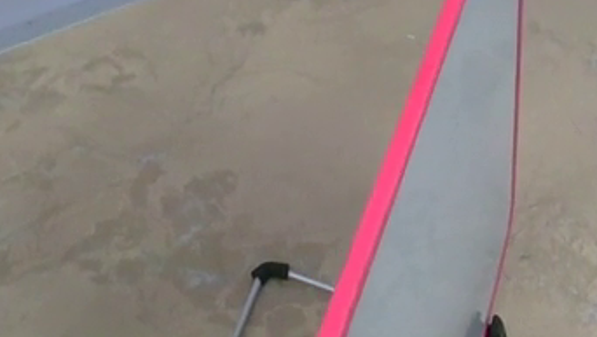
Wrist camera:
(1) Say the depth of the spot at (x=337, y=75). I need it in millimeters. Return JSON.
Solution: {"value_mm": 619}
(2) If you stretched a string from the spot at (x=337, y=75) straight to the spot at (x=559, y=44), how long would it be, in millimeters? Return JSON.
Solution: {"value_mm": 218}
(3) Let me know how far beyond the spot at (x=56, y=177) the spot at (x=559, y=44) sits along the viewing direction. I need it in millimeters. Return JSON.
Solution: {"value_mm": 163}
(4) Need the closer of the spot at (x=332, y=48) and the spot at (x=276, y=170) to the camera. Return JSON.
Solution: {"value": "spot at (x=276, y=170)"}
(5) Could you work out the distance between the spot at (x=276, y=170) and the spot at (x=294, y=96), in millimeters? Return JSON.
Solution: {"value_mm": 74}
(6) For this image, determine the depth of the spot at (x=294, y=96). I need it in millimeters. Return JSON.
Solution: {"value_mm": 599}
